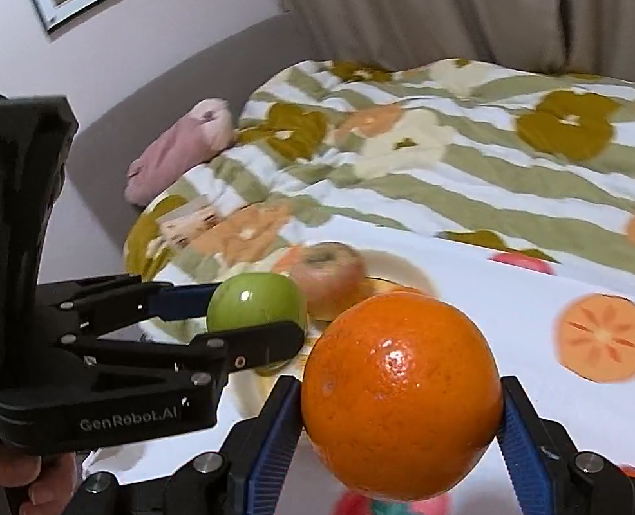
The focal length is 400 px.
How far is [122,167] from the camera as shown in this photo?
1.184 m

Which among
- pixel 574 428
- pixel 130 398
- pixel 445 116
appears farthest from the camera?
pixel 445 116

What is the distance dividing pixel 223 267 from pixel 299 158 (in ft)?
1.335

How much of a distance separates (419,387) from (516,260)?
31.4 centimetres

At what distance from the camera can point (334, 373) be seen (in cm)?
9.7

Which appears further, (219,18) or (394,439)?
(219,18)

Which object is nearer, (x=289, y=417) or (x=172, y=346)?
(x=289, y=417)

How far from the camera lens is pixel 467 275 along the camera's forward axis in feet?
1.144

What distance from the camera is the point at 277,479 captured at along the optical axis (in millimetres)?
82

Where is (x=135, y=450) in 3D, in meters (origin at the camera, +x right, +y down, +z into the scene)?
(-0.200, 0.193, 0.347)

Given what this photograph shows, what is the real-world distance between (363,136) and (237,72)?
65.6cm

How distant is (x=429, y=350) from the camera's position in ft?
0.297

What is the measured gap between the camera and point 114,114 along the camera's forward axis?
1137 millimetres

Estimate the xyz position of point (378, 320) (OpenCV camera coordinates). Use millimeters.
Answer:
(16, 16, 101)

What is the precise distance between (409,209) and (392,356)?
0.711 m

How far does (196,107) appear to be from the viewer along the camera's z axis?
1.110 meters

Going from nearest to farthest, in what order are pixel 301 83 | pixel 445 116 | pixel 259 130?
pixel 445 116, pixel 259 130, pixel 301 83

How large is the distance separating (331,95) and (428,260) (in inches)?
41.40

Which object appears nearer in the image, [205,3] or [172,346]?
[172,346]

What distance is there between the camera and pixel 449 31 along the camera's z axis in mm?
1135

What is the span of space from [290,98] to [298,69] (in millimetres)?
143

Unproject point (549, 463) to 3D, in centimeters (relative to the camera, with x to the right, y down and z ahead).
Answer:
(4.6, 4.2, 6.2)

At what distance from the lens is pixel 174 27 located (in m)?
1.231
